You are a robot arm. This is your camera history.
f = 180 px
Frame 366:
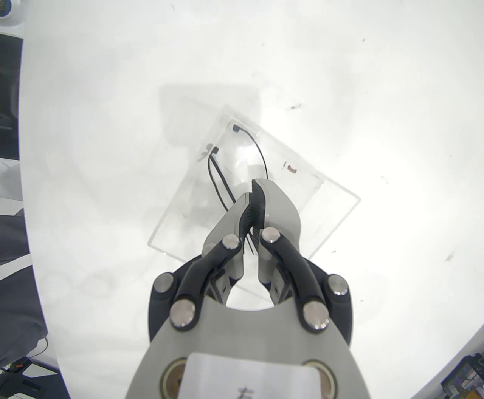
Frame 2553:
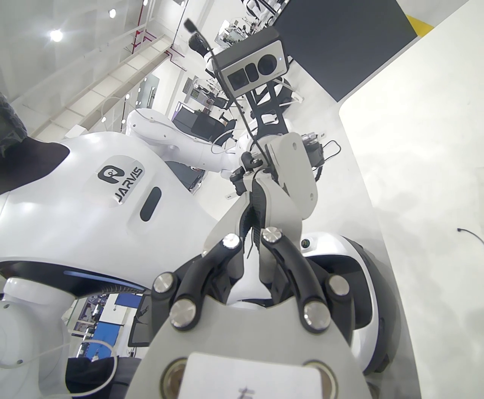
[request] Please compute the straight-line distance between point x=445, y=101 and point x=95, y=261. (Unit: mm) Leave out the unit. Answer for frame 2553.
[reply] 711
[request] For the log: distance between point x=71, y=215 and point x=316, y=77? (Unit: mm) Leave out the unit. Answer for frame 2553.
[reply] 1770
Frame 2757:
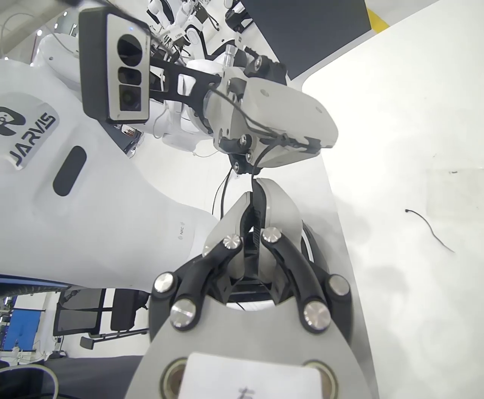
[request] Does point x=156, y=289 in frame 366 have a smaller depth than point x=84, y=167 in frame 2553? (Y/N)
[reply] Y
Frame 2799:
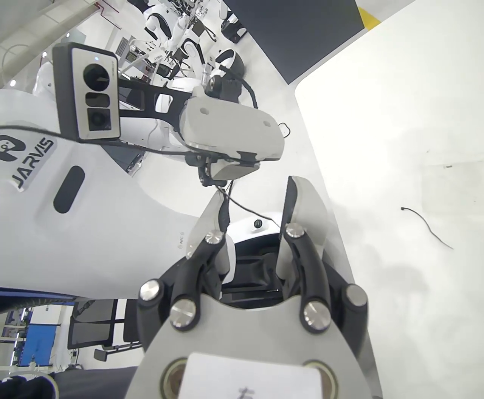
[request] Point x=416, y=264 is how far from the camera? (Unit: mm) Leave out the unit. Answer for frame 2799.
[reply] 277
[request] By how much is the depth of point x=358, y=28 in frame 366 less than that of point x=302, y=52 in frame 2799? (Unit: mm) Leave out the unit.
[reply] 1311
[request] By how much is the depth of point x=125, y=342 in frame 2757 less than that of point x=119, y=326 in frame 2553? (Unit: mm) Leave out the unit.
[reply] 2422
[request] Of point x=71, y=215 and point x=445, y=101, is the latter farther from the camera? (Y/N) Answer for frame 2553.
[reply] Y
